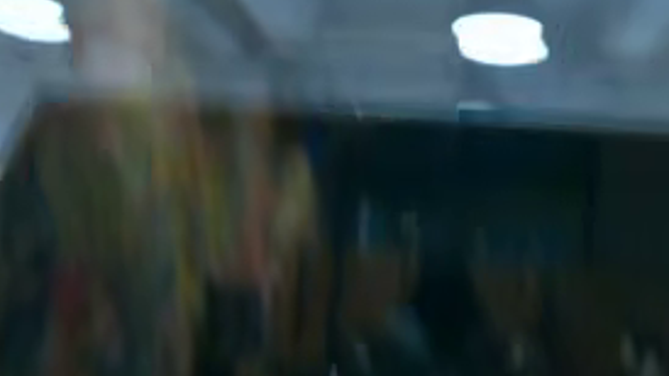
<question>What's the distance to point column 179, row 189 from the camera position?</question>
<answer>37.2 inches</answer>
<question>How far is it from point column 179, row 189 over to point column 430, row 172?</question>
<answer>11.8 inches</answer>
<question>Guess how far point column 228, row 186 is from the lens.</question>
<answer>37.1 inches</answer>
